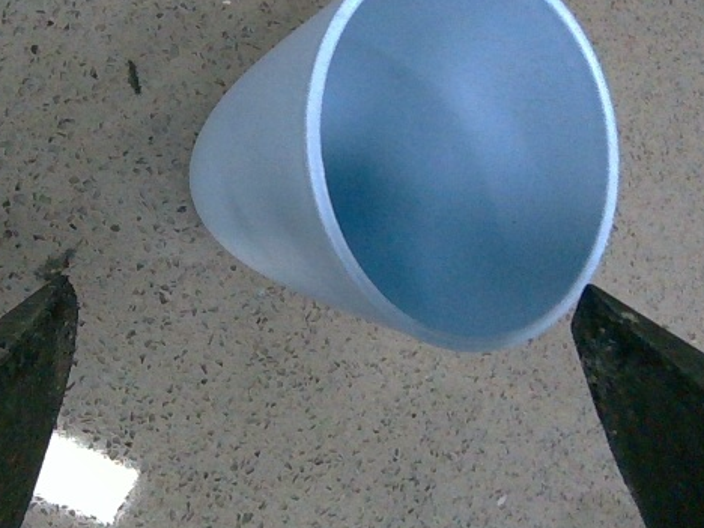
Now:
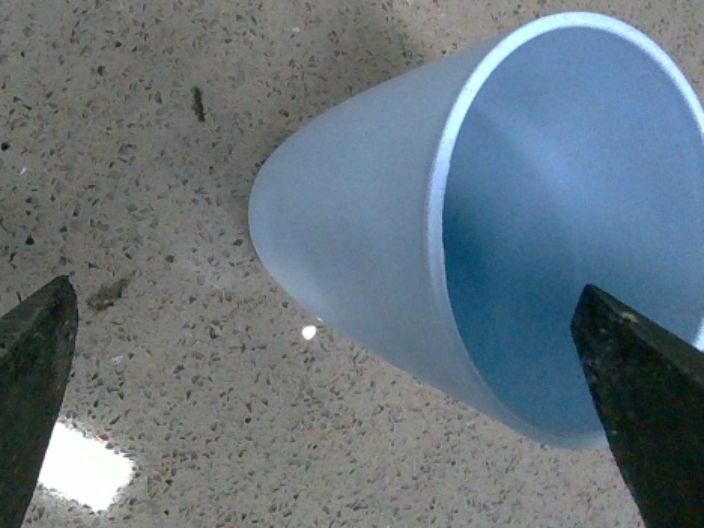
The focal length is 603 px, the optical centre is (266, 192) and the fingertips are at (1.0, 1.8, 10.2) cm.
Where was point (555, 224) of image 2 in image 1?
[473, 162]
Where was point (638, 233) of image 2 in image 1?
[544, 161]
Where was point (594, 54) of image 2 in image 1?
out of view
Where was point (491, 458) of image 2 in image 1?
[451, 408]
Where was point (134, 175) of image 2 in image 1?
[74, 148]
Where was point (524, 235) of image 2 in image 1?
[448, 176]
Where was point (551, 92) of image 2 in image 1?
[449, 31]
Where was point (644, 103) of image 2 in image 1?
[533, 33]
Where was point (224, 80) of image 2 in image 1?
[158, 53]
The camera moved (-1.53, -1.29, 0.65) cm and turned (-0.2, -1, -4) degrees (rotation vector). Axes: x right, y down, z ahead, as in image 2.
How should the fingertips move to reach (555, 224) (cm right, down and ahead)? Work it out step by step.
Same point in image 1: (473, 162)
Lens distortion: small
With the camera's turn undone = (473, 162) rotated by (0.2, 1, 4) degrees = (487, 175)
Parallax in x = 487 - 555 = -68 px
Pixels from centre = 487 - 266 = 221 px
Depth = (focal length * move right - pixels from centre * move ahead) / parallax = (603 * (-1.53) - 221 * 0.65) / (-68) = (-922.59 - 143.65) / (-68) = -1066.24 / (-68) = 15.7 cm
Right of the camera = (x - centre x) * depth / focal length = (555 - 266) * 15.7 / 603 = 7.5 cm
Down from the camera = (y - centre y) * depth / focal length = (224 - 192) * 15.7 / 603 = 0.8 cm
Offset = (right, down, depth) - fingertips = (7.5, 0.8, 15.7) - (1.0, 1.8, 10.2) = (6.5, -1.0, 5.5) cm
Between the fingers? no
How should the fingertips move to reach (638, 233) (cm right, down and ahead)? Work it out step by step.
Same point in image 1: (544, 161)
Lens distortion: small
With the camera's turn undone = (544, 161) rotated by (0.2, 1, 4) degrees = (558, 179)
Parallax in x = 558 - 638 = -80 px
Pixels from centre = 558 - 266 = 292 px
Depth = (focal length * move right - pixels from centre * move ahead) / parallax = (603 * (-1.53) - 292 * 0.65) / (-80) = (-922.59 - 189.8) / (-80) = -1112.39 / (-80) = 13.9 cm
Right of the camera = (x - centre x) * depth / focal length = (638 - 266) * 13.9 / 603 = 8.6 cm
Down from the camera = (y - centre y) * depth / focal length = (233 - 192) * 13.9 / 603 = 0.9 cm
Offset = (right, down, depth) - fingertips = (8.6, 0.9, 13.9) - (1.0, 1.8, 10.2) = (7.6, -0.9, 3.7) cm
Between the fingers? no
